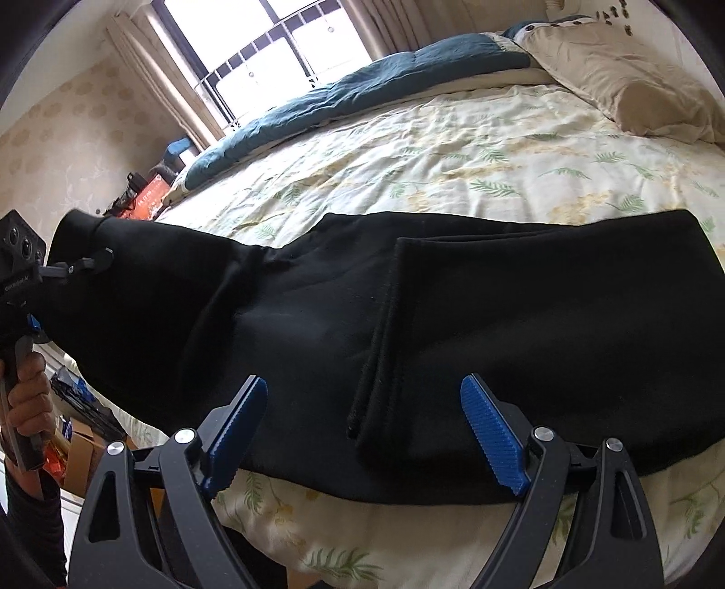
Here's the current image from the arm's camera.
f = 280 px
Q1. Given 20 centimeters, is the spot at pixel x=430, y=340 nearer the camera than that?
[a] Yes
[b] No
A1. a

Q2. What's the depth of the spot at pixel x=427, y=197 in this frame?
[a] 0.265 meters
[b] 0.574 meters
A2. a

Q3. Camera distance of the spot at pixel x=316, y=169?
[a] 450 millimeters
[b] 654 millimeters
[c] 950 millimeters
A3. a

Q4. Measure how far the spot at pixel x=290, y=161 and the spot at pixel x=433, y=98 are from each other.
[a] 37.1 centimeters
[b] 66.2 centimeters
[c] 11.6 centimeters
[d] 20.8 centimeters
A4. a

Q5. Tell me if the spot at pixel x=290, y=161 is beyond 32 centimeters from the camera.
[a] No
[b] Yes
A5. b

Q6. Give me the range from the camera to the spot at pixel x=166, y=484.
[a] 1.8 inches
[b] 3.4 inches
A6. a

